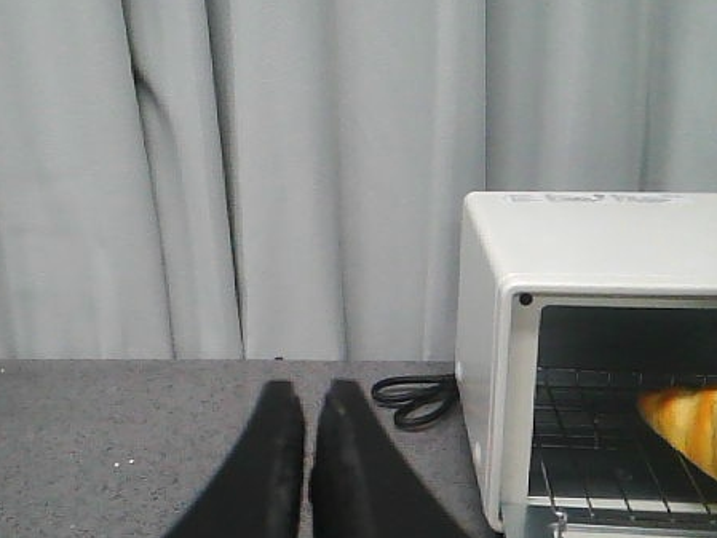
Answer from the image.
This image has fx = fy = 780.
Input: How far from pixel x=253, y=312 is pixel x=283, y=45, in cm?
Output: 26.9
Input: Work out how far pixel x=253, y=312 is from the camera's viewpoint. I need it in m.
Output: 0.802
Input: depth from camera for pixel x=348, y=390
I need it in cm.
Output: 10.7
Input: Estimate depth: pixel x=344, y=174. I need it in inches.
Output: 30.4
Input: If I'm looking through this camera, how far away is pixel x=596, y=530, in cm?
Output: 52.7
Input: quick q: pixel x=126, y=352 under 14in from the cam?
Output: No
